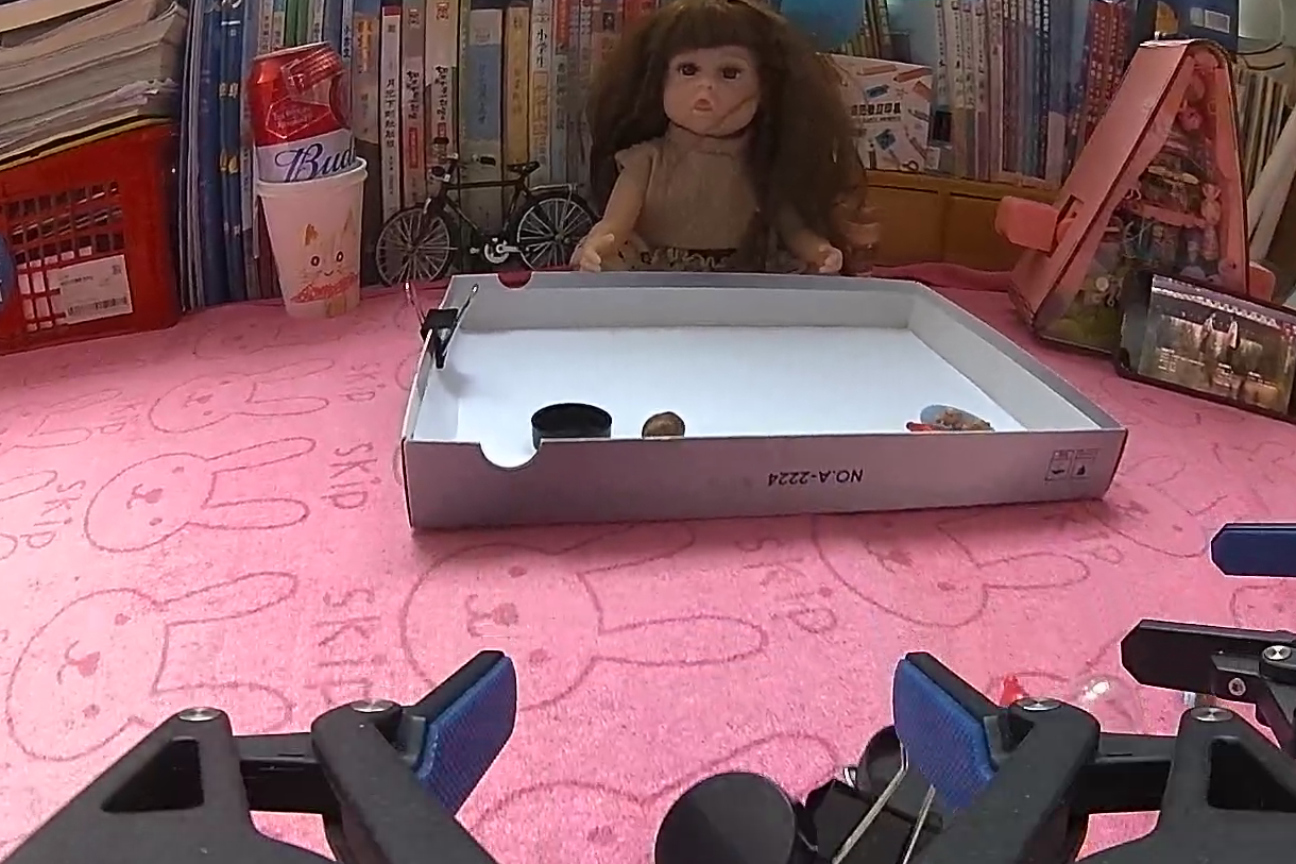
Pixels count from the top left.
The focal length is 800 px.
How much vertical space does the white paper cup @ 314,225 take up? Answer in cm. It stands 8.8 cm high.
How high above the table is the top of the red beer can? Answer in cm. It reaches 17.4 cm.
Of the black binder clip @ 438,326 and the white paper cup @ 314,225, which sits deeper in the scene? That would be the white paper cup.
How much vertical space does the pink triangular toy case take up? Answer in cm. Its top is 23.0 cm up.
